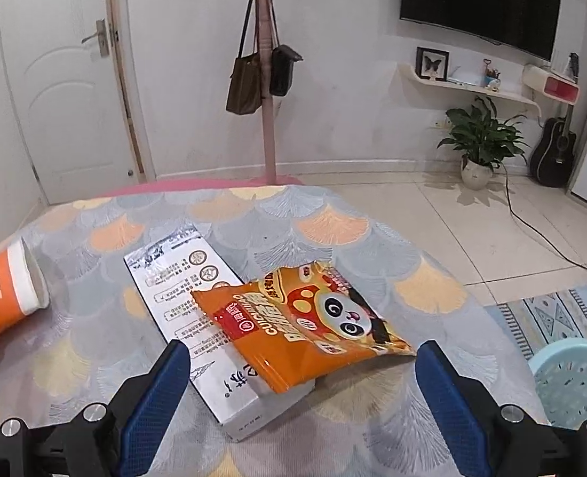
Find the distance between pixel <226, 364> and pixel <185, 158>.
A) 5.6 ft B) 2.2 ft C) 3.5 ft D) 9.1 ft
A) 5.6 ft

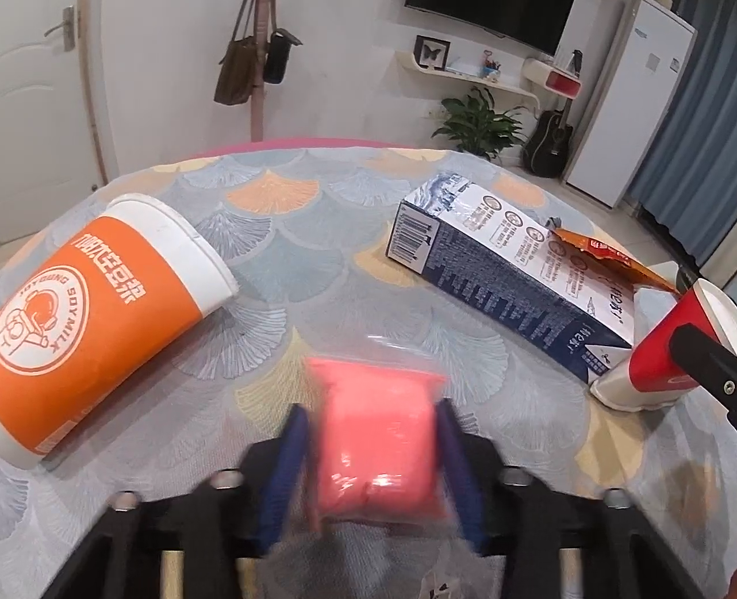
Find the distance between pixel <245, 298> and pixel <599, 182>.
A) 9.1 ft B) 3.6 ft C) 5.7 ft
A) 9.1 ft

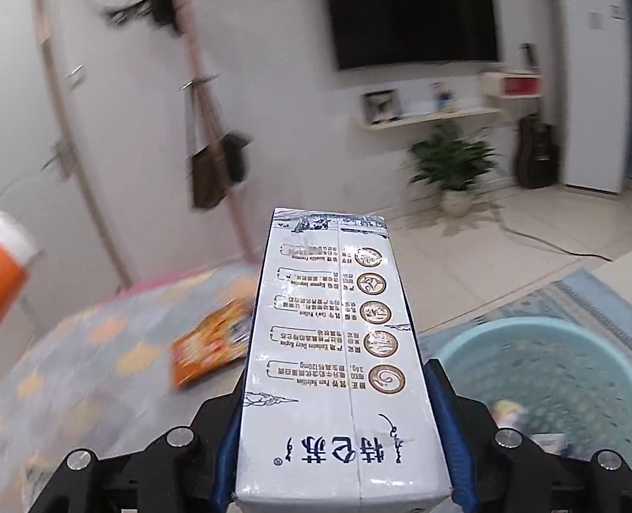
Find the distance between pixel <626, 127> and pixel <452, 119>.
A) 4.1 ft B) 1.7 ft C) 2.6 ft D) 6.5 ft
A) 4.1 ft

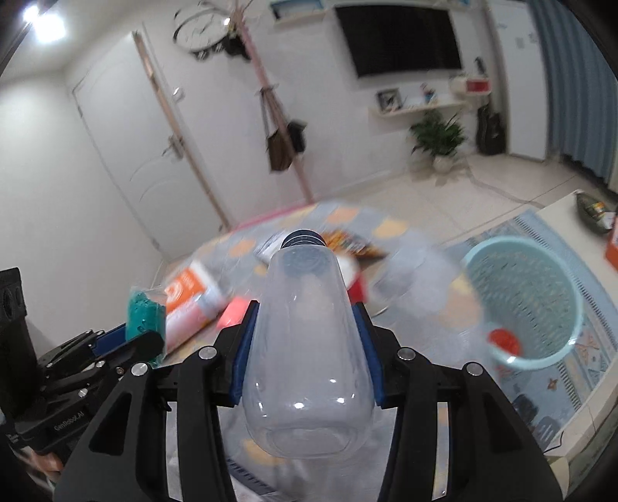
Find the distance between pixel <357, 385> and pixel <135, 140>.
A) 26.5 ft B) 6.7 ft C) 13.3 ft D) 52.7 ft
B) 6.7 ft

